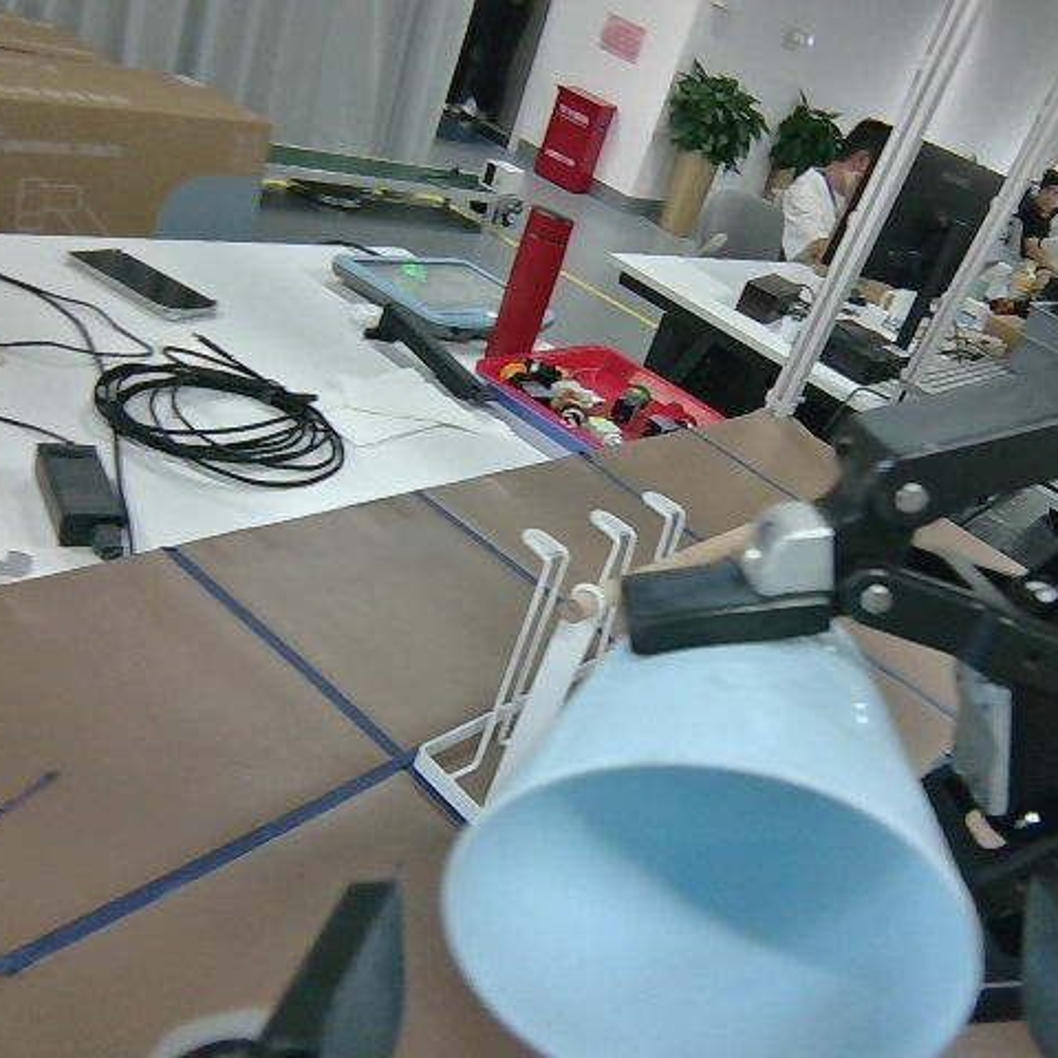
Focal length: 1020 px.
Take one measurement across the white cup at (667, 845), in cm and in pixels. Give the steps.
True size ~ 8.1 cm
Edge pixels: (457, 845), (944, 845)
Apparent size = 944 - 457 = 487 px
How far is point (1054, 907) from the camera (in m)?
0.134
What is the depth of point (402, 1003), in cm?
14.3
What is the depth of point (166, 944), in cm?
46.6
